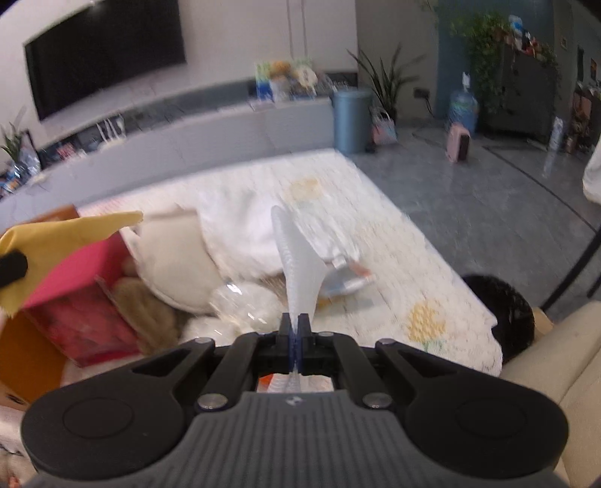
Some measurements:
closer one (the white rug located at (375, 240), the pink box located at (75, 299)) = pink box
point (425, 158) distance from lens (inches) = 58.5
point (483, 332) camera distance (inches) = 9.9
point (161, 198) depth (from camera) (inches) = 20.3
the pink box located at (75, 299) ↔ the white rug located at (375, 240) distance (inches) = 14.4
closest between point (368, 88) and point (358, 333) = point (358, 333)
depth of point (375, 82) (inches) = 60.5
